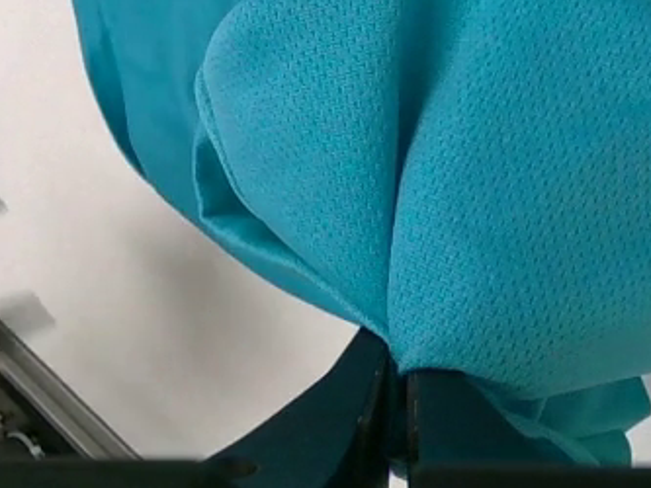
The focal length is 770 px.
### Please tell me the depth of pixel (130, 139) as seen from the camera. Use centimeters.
50.0 cm

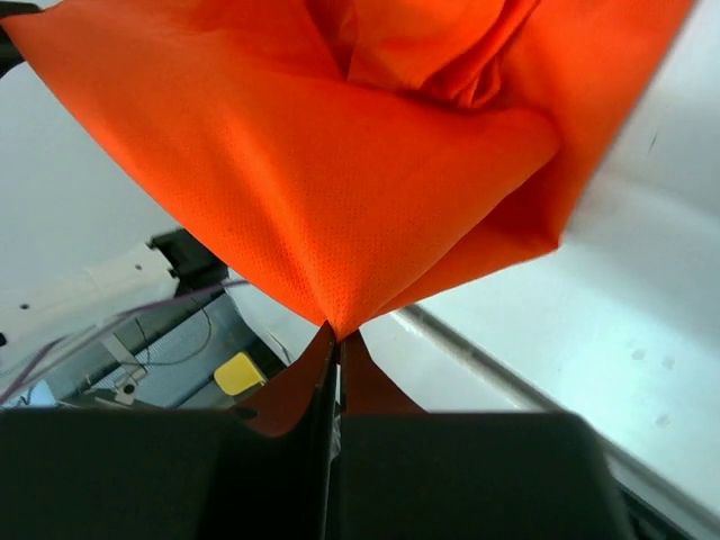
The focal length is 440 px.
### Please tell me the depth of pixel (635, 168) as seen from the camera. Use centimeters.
19.1 cm

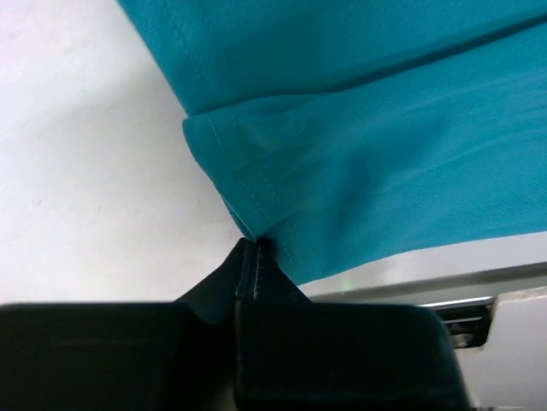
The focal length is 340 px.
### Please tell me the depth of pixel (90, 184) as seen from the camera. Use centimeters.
14.5 cm

